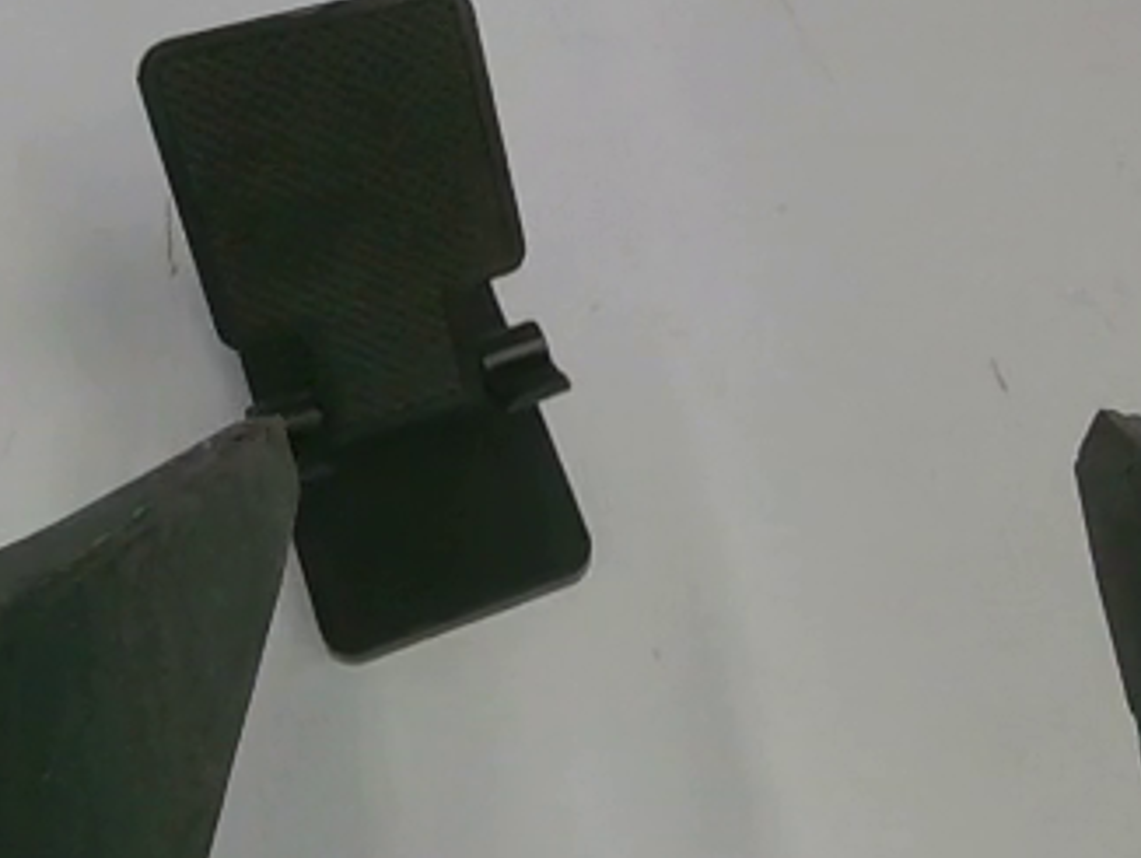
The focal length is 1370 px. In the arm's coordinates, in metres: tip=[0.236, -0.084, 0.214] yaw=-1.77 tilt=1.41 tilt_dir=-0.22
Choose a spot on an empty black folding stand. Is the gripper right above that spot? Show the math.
Empty black folding stand: pixel (358, 285)
Going straight down, the gripper lands at: (607, 769)
Gap right in the image ~ -0.060 m
Gap up in the image ~ 0.084 m
Image right, in the arm's axes = (cos(yaw), sin(yaw)) = (cos(-1.77), sin(-1.77)) = (-0.198, -0.980)
Image up, in the arm's axes = (-sin(yaw), cos(yaw)) = (0.980, -0.198)
Move = gap right * image right + gap up * image up = -0.060 * (-0.198, -0.980) + 0.084 * (0.980, -0.198) = (0.094, 0.042) m
Goal = tip + move = (0.236, -0.084) + (0.094, 0.042) = (0.330, -0.042) m
Length of the move = sqrt(0.094**2 + 0.042**2) = 0.103 m
Lined up (within 0.02 m)? 0.103 >= 0.02, so no
